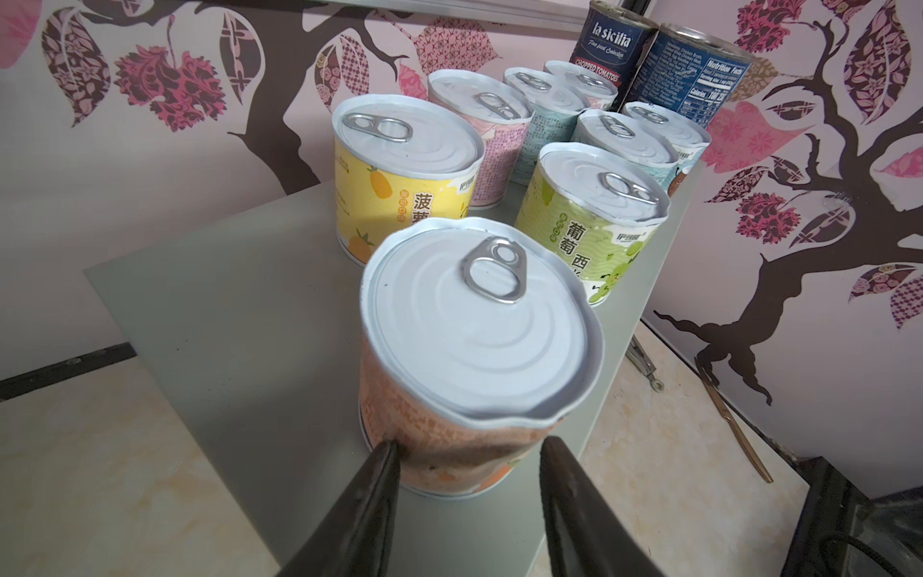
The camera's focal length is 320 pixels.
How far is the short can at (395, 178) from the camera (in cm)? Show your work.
Actual size ~ 6.9 cm
Opposite edges: (334, 181), (475, 175)
Size in the image = sqrt((475 - 334)**2 + (181 - 175)**2) = 141 px
Depth = focal length * actual size / size in the image = 320 * 6.9 / 141 = 15.7 cm
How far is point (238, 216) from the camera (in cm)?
18.1
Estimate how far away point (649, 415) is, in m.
0.57
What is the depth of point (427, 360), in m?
0.08
